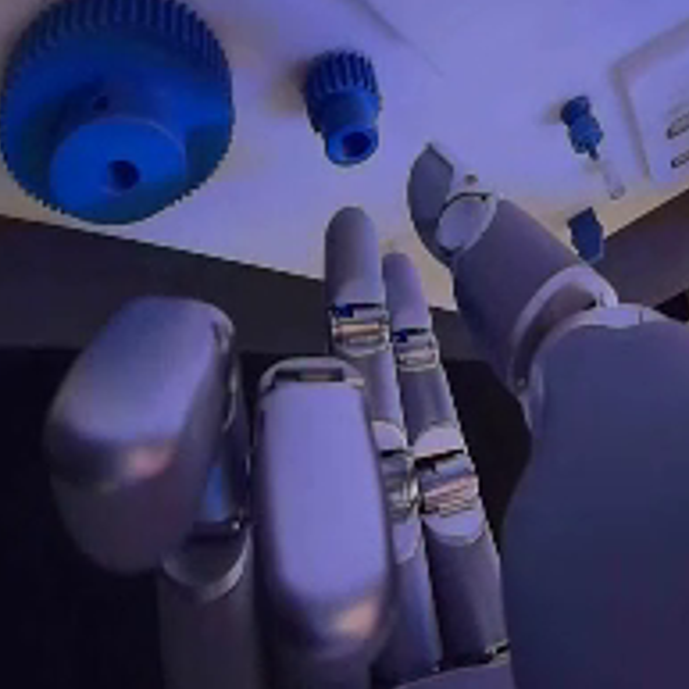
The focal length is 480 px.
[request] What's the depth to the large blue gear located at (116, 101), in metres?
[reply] 0.109 m, roughly.
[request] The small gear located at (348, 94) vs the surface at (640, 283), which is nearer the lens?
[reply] Closer: the small gear located at (348, 94)
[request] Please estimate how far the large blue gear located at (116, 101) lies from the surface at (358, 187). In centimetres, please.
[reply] Looks like 11.0 cm.
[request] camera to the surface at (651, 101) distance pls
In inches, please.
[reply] I'd say 6.8 in.
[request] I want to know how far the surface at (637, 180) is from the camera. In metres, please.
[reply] It's about 0.250 m away.
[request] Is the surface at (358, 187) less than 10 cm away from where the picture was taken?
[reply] No.
